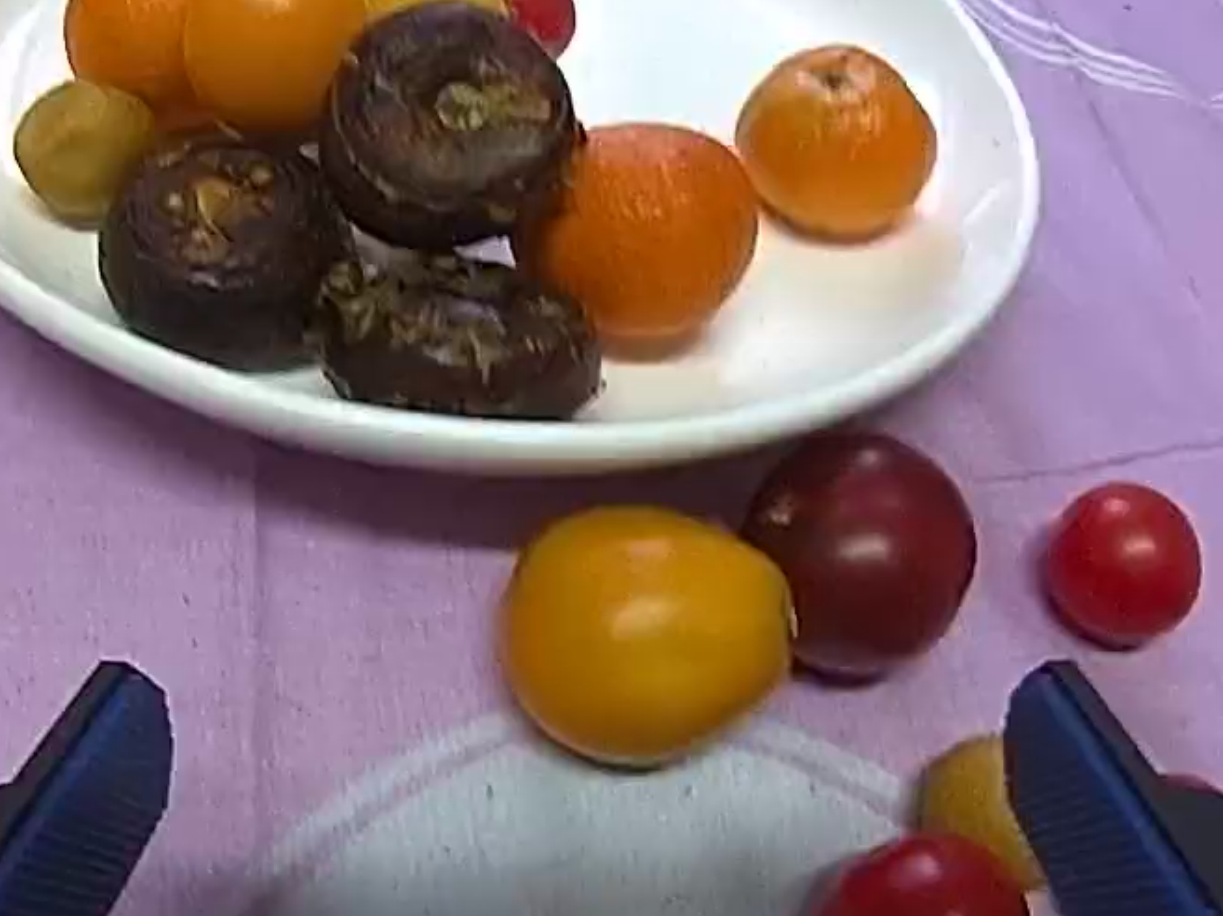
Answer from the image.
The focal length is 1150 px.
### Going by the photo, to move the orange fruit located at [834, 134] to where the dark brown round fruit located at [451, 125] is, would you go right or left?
Left

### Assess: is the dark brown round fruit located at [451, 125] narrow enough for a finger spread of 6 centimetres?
Yes

